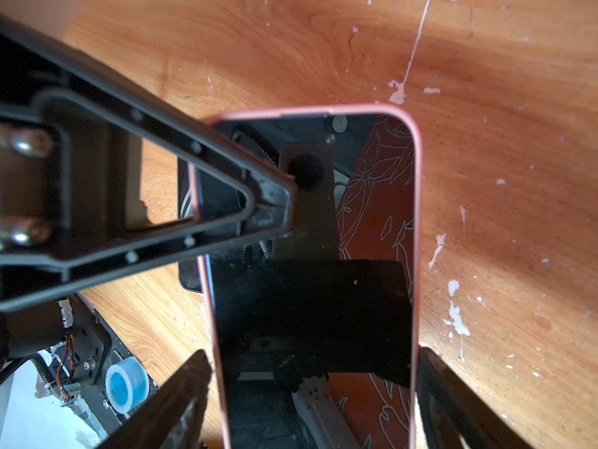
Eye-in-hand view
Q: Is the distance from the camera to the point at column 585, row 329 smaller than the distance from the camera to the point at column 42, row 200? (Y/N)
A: N.
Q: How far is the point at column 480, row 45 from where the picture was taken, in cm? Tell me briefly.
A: Estimated at 14.4 centimeters.
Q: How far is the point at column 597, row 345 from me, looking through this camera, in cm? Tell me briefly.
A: 12.7 centimeters from the camera.
